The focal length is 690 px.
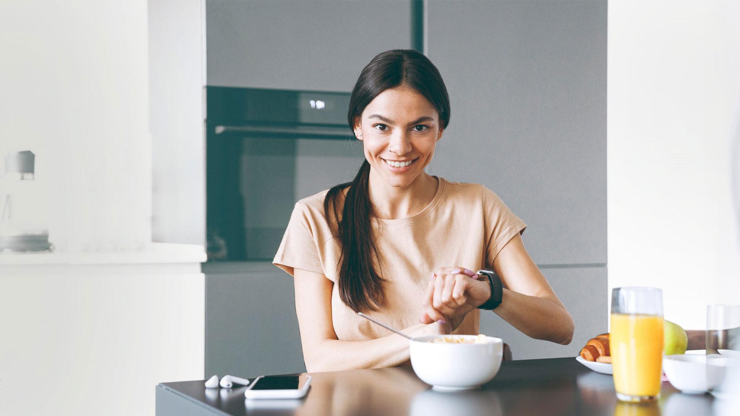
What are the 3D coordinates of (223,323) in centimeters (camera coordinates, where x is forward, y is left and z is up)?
(205, 43, -34)

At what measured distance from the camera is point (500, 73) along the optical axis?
96.7 inches

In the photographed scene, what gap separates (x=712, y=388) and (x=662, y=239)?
1993mm

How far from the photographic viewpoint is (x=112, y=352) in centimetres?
196

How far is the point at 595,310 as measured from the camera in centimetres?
256

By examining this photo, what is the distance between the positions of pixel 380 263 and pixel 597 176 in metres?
1.33

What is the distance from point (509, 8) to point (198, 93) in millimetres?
1151

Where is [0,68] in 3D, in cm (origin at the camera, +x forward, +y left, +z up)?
(194, 104, 39)

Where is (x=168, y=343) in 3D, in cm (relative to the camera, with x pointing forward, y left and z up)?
(201, 59, -39)

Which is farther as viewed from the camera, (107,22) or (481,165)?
(481,165)

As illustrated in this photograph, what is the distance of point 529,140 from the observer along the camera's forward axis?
249 cm

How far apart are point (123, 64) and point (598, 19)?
1730 mm

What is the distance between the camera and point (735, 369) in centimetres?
29

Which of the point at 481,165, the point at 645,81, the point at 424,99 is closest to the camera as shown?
the point at 424,99

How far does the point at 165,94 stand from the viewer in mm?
2055

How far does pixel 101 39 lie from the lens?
2.01 metres

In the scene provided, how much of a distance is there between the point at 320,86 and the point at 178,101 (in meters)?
0.44

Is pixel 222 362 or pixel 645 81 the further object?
pixel 645 81

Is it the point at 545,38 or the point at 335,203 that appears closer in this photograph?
the point at 335,203

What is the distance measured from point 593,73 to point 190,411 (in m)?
2.16

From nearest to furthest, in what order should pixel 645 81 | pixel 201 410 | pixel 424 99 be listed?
pixel 201 410 → pixel 424 99 → pixel 645 81

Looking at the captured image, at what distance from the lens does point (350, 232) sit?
5.30 feet

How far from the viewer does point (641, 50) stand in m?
2.92
